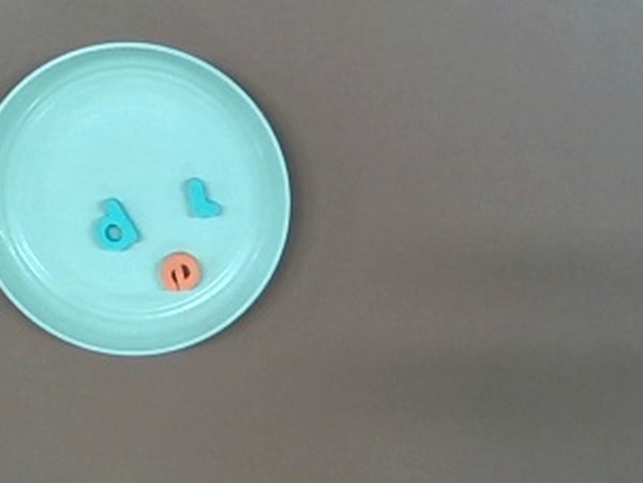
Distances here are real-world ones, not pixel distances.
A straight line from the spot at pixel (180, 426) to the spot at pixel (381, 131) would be 243 mm long.
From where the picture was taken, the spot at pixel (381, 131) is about 537 mm away.
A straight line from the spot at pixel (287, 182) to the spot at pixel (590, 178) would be 203 mm long.
